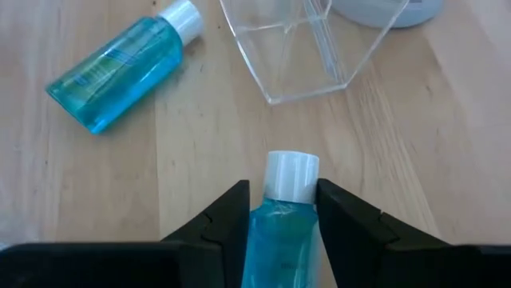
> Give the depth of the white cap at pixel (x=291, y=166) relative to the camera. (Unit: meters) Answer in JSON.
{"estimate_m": 0.098}
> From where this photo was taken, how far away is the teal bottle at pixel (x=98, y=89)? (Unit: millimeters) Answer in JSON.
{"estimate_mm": 129}
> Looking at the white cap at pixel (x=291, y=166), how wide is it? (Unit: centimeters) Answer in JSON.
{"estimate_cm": 2.1}
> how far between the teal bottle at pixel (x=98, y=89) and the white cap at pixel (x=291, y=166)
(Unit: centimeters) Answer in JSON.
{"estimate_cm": 10.5}
